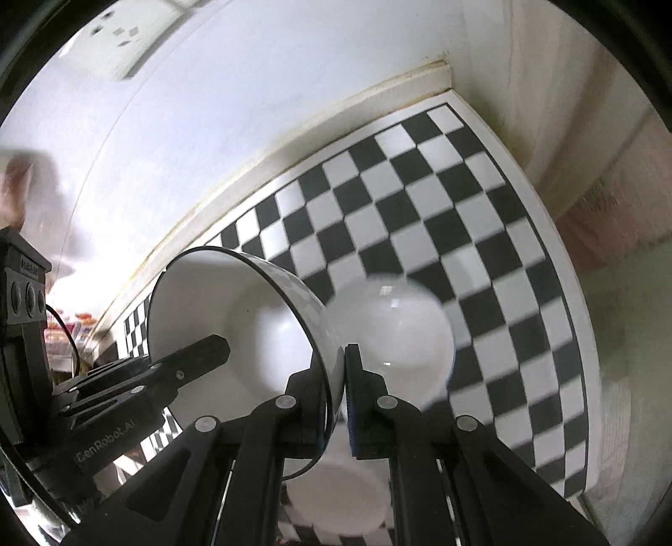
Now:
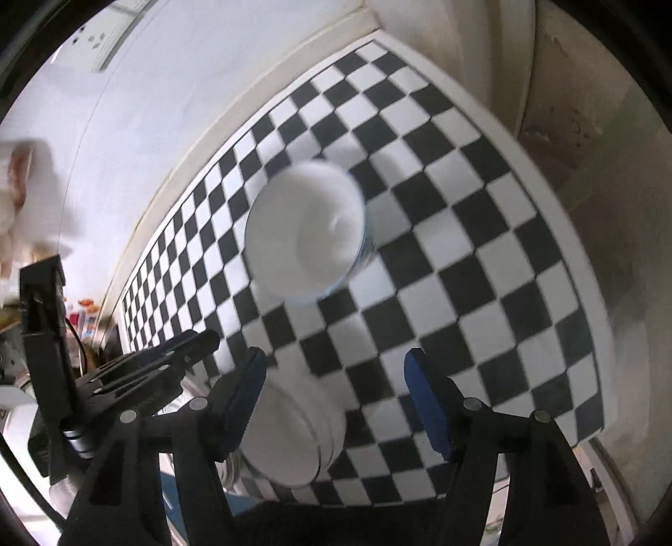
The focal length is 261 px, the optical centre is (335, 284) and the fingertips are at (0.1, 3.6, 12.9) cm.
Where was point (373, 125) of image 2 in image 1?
[445, 221]
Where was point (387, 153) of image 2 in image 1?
[458, 257]
